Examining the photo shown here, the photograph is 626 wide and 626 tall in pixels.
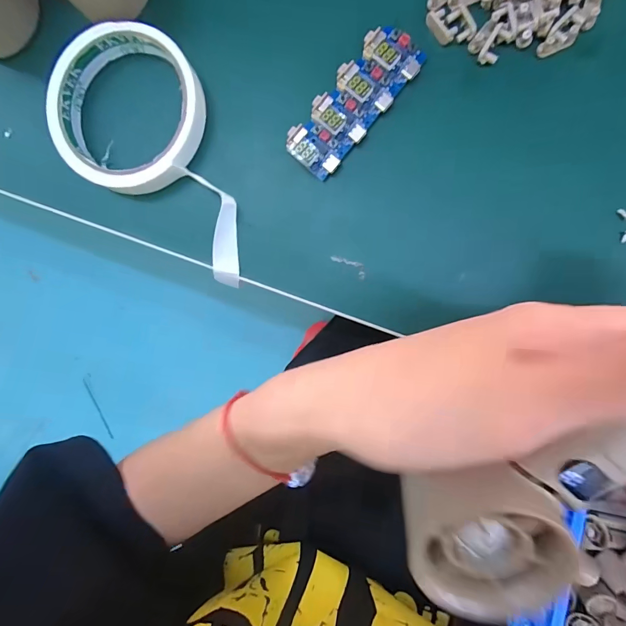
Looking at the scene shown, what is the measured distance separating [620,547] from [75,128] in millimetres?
1016

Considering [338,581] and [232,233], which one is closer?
[232,233]

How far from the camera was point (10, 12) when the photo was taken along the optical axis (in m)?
0.22

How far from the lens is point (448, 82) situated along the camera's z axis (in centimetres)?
20.4

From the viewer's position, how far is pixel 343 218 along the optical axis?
0.22m

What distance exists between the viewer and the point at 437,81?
205 mm

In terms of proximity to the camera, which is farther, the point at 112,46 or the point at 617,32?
the point at 112,46

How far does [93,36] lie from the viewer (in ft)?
0.69

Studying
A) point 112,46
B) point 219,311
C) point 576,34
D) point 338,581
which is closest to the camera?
point 576,34

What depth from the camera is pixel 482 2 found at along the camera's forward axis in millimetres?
193

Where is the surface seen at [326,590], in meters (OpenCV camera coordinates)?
(0.009, 0.182, 0.241)

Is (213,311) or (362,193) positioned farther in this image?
(213,311)

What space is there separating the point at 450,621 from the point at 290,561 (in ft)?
0.51

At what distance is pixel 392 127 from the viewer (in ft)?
0.69

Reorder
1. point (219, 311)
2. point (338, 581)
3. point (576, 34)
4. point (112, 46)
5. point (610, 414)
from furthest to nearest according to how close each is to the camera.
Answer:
point (219, 311), point (338, 581), point (112, 46), point (576, 34), point (610, 414)

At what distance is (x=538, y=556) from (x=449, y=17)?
257 millimetres

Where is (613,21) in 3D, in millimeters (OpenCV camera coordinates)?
(157, -153, 192)

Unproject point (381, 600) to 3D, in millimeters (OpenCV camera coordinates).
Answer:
(46, 193, 245)

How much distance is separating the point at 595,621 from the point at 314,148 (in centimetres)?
94.3

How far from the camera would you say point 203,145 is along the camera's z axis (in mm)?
223

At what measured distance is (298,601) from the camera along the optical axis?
0.730 feet

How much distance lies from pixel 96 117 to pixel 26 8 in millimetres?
69
